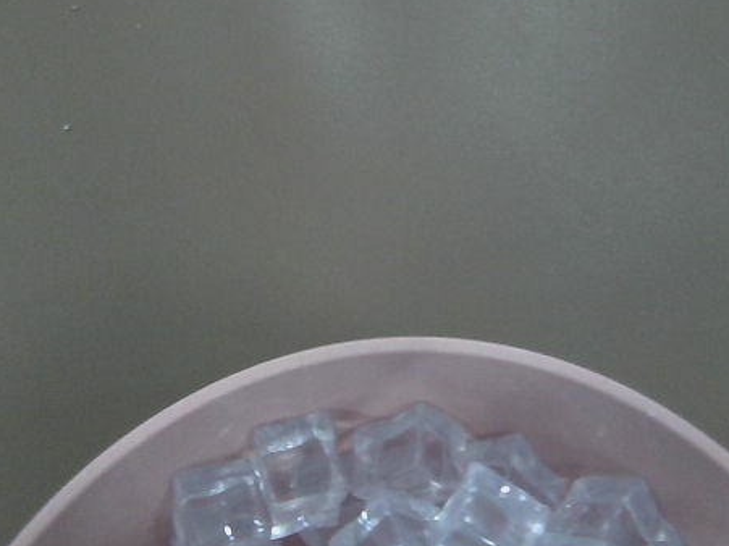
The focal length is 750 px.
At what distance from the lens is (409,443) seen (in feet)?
0.641

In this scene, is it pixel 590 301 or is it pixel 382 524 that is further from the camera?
pixel 590 301

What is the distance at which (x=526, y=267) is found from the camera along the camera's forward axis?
11.09 inches

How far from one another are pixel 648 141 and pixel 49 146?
0.237 m

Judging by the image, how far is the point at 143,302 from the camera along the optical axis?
0.276m

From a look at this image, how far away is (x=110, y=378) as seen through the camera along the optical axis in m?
0.267

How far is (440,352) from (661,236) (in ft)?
0.508

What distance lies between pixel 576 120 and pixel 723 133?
60 mm

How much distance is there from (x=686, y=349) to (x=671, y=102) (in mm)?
104

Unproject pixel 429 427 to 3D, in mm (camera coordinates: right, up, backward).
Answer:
(17, -40, -195)

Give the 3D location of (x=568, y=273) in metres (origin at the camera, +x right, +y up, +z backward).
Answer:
(0.077, 0.000, -0.281)

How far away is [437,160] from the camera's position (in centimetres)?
29.6

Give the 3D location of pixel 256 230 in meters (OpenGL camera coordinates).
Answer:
(-0.041, 0.016, -0.286)

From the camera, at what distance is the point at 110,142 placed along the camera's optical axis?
0.298 m

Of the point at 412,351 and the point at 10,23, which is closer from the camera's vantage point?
the point at 412,351

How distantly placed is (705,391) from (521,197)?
98 millimetres

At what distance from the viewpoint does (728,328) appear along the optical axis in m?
0.274

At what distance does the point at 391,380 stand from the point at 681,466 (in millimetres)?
69

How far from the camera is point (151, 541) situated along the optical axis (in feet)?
0.605

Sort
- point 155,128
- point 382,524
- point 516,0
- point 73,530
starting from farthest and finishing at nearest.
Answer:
point 516,0 → point 155,128 → point 382,524 → point 73,530

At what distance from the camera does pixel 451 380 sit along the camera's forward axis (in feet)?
0.585

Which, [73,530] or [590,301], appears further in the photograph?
[590,301]

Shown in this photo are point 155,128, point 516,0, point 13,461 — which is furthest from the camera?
point 516,0
